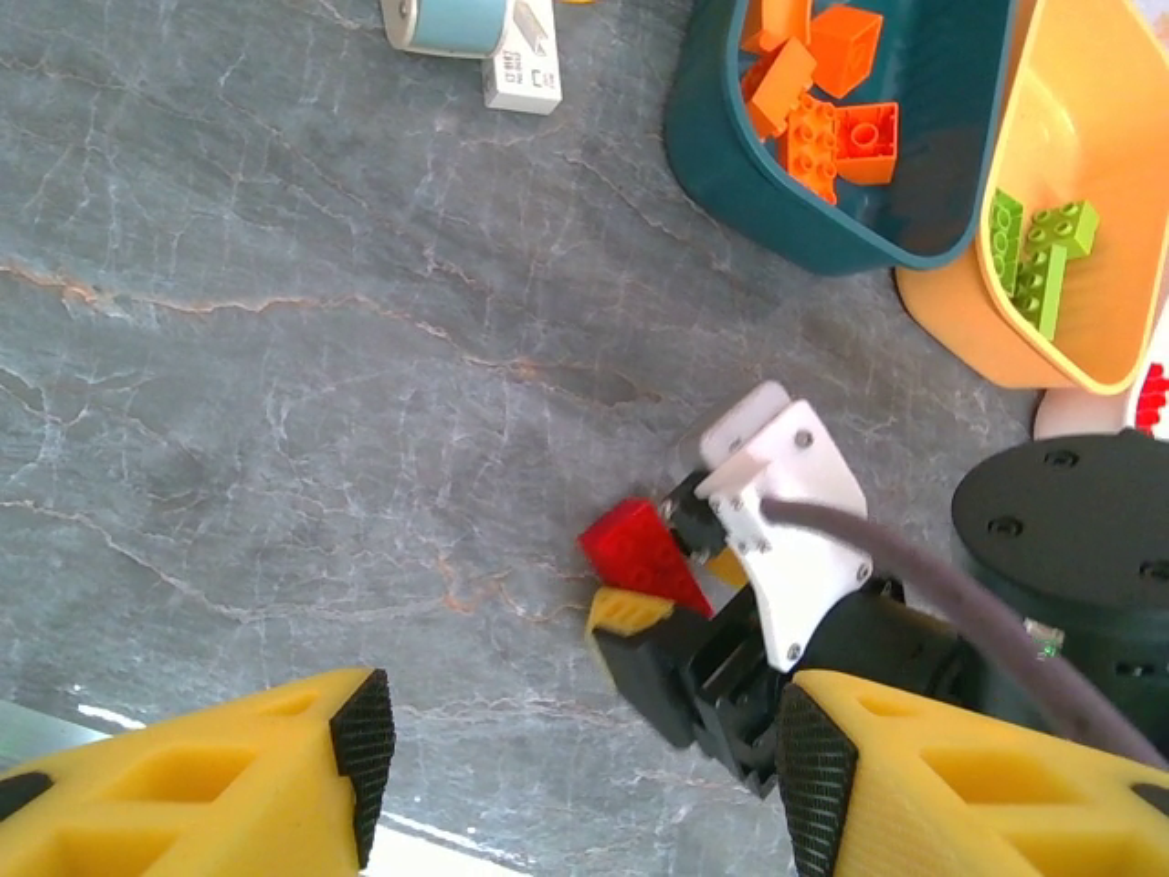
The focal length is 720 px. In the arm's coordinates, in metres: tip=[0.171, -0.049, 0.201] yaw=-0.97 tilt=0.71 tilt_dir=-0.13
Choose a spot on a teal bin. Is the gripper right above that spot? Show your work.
Teal bin: pixel (939, 64)
Where the gripper would land: (329, 562)
Offset right in the image: about 0.320 m
Offset up in the image: about 0.260 m
Image right, in the arm's axes = (cos(yaw), sin(yaw)) = (cos(-0.97), sin(-0.97)) = (0.565, -0.825)
Image up, in the arm's axes = (-sin(yaw), cos(yaw)) = (0.825, 0.565)
Move = offset right * image right + offset up * image up = 0.320 * (0.565, -0.825) + 0.260 * (0.825, 0.565) = (0.395, -0.117) m
Target = tip + move = (0.171, -0.049) + (0.395, -0.117) = (0.566, -0.166) m
Length of the move = sqrt(0.395^2 + (-0.117)^2) = 0.412 m
Lined up (within 0.02 m)? 0.412 >= 0.02, so no
